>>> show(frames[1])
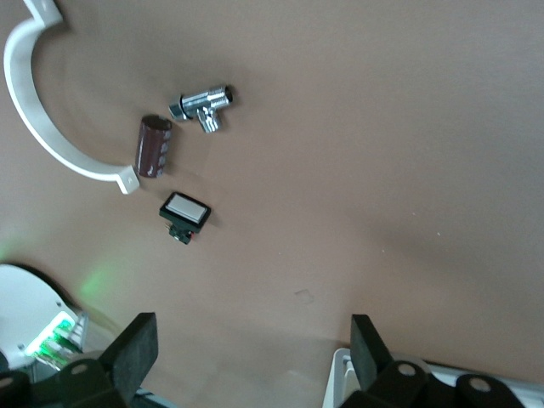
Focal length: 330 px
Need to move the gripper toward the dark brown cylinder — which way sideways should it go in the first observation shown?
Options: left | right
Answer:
left
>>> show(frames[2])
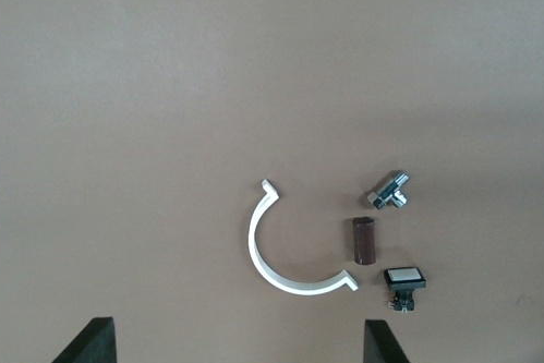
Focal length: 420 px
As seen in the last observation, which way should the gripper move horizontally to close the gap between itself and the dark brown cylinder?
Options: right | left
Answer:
right
